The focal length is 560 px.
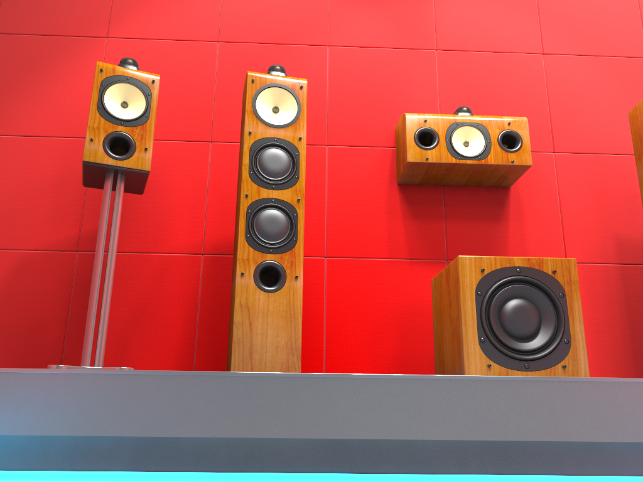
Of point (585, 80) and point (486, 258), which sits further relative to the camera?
point (585, 80)

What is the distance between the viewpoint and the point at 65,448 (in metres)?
1.49

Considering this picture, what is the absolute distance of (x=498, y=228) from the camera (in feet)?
7.68

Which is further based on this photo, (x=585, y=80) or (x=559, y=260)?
(x=585, y=80)

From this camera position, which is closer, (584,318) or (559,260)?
(559,260)

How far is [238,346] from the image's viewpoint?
5.28ft

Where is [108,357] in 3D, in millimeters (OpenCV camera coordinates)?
(-815, 446, 2130)

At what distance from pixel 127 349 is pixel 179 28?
1449 millimetres

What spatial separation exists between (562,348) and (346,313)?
0.86 meters

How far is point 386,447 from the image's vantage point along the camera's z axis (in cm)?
152

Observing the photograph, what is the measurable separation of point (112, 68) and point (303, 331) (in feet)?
3.84

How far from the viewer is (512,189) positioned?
7.85ft

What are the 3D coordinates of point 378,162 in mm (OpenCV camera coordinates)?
(245, -337, 2400)

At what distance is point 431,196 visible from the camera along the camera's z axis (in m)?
2.37

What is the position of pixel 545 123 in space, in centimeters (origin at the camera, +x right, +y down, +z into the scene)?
(100, -53, 249)

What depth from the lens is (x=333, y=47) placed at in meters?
2.55

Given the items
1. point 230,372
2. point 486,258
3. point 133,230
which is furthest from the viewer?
point 133,230

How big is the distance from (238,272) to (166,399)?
1.48ft

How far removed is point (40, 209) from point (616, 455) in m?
2.22

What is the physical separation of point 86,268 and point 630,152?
237 centimetres

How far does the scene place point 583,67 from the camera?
258 cm

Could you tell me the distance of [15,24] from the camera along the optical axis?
2.51 m

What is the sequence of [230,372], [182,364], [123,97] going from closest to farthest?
[230,372] → [123,97] → [182,364]
